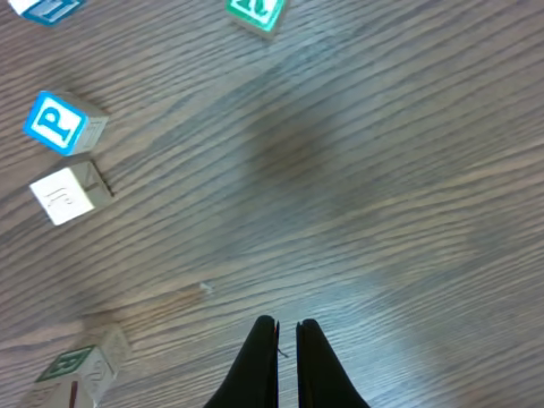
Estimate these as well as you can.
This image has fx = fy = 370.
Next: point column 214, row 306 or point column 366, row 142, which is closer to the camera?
point column 366, row 142
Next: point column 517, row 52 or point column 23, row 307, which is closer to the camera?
point column 517, row 52
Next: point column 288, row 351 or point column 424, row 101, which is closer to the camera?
point column 424, row 101
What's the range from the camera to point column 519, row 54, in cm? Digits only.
23.5
